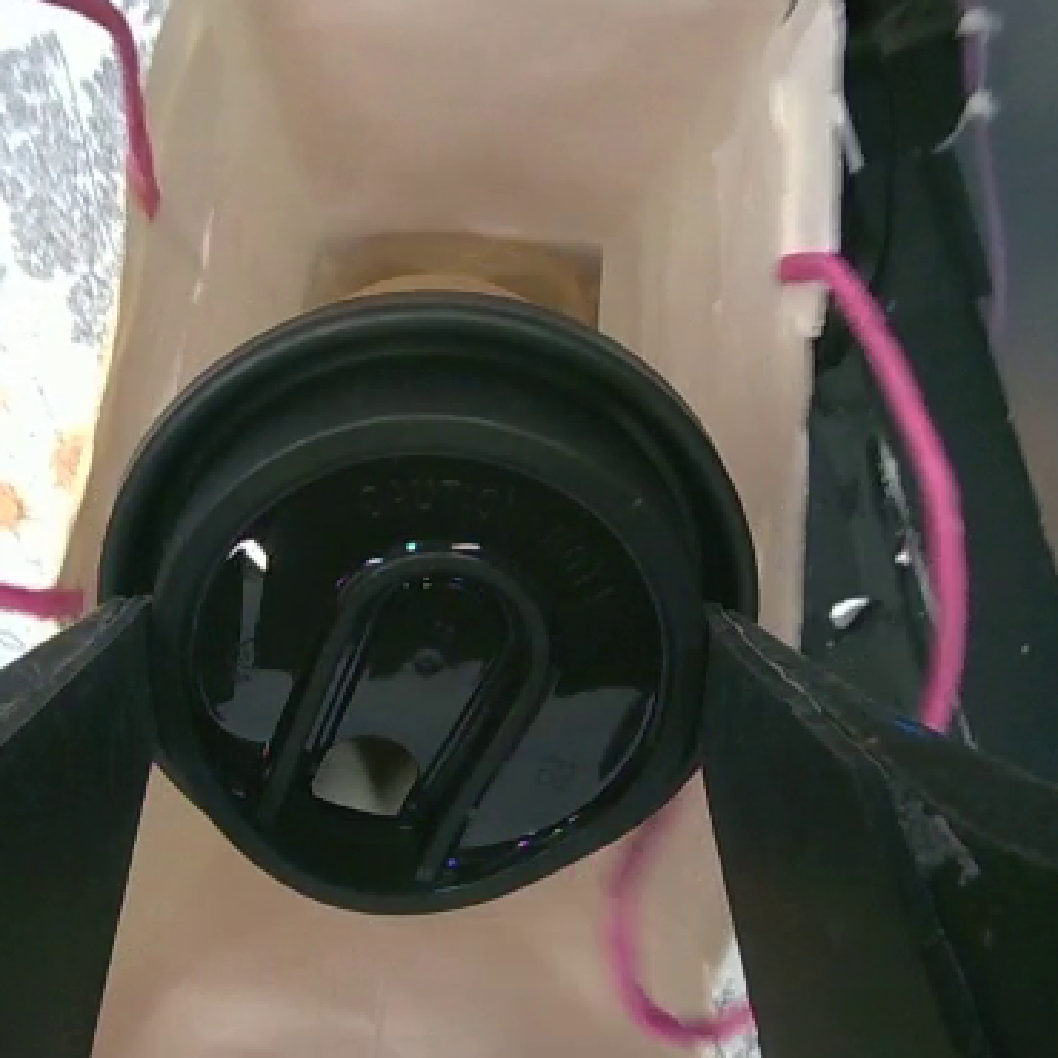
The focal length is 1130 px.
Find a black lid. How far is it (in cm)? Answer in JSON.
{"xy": [433, 530], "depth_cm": 13.5}
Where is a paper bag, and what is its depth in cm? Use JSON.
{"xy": [407, 50], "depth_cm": 25.9}
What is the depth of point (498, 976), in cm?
19.9
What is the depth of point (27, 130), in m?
0.473
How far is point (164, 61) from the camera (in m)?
0.194
